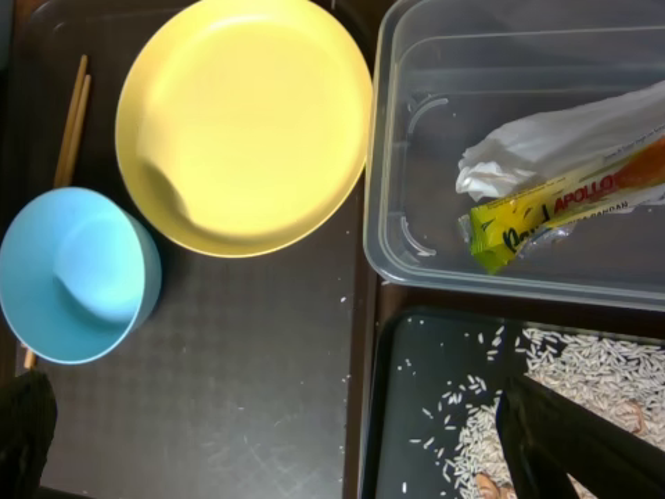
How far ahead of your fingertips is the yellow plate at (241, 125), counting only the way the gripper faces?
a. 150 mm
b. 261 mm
b
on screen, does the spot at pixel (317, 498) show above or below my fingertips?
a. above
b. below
b
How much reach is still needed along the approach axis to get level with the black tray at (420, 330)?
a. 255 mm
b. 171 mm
b
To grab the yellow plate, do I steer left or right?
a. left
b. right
a
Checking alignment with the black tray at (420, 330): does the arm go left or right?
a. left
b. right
b
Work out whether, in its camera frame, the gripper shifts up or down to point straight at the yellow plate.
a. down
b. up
b
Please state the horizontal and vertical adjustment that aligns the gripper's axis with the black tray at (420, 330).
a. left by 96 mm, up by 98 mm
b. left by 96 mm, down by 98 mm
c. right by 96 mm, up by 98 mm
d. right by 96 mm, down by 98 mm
d
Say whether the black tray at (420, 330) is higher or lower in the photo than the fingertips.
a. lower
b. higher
b
